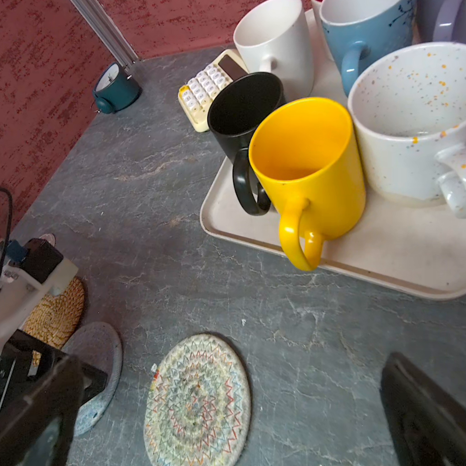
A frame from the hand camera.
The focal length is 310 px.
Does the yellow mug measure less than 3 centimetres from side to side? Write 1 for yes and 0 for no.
0
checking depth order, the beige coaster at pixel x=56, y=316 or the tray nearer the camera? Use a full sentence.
Of the beige coaster at pixel x=56, y=316 and the tray, the one in front from the camera's view is the tray.
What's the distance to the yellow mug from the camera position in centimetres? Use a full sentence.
The image puts the yellow mug at a depth of 28.8 centimetres.
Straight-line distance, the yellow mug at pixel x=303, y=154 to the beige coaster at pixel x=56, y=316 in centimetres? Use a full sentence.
A straight line from the yellow mug at pixel x=303, y=154 to the beige coaster at pixel x=56, y=316 would be 37.1 centimetres long.
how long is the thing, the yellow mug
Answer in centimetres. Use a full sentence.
The longest side of the yellow mug is approximately 11.6 centimetres.
